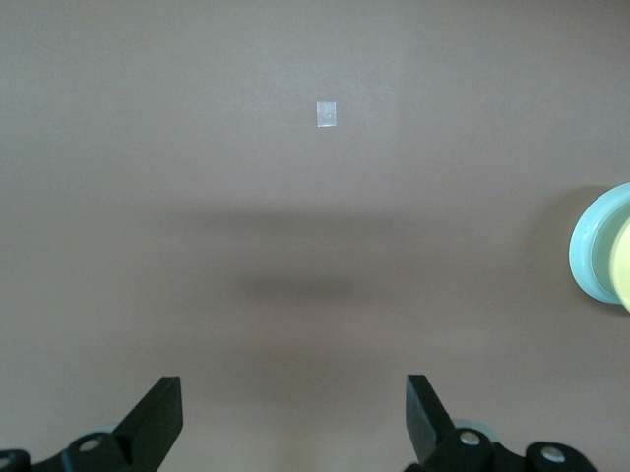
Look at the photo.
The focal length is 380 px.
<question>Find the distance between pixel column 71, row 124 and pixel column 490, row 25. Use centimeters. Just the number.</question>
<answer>53.4</answer>
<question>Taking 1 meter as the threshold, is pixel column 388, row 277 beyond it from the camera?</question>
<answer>no</answer>
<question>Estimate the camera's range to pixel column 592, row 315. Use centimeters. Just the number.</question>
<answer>55.5</answer>
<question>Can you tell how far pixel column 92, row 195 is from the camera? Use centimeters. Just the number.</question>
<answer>50.1</answer>
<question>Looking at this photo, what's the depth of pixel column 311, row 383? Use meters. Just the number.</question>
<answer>0.574</answer>
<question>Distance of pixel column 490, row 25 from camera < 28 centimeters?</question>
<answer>no</answer>
